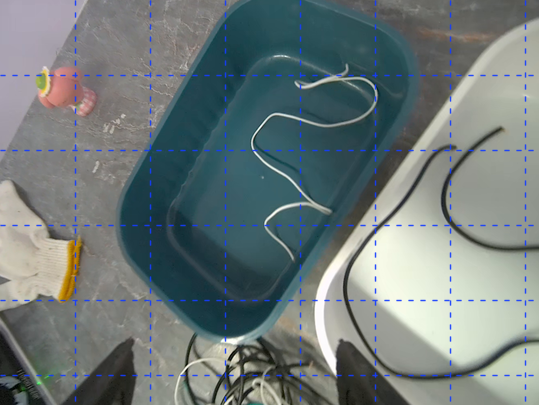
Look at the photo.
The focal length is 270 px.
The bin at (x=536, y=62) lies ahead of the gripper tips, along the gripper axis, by 13.1 centimeters.
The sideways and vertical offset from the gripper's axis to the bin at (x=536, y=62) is 19.7 centimeters to the right and 8.3 centimeters up.
